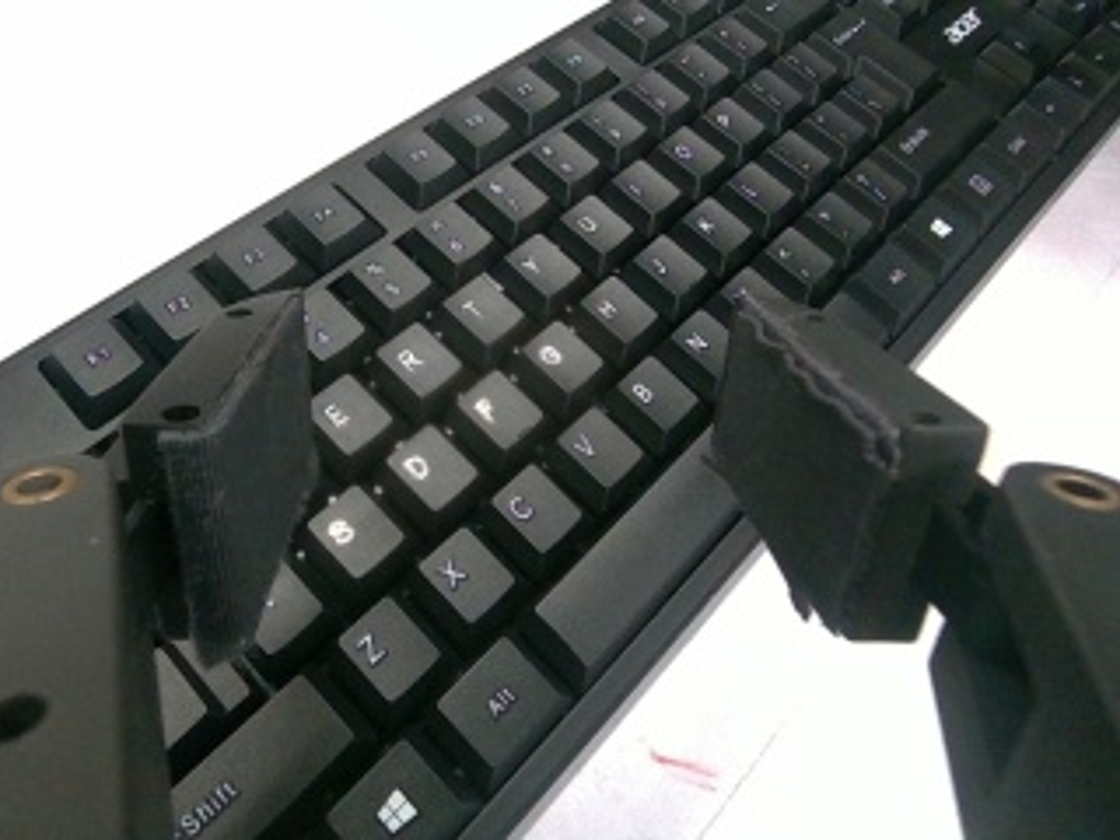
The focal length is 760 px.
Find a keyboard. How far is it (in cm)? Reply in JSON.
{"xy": [813, 152], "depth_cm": 19.7}
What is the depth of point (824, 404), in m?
0.086
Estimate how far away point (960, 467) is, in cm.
7.6
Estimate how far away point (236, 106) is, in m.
0.211
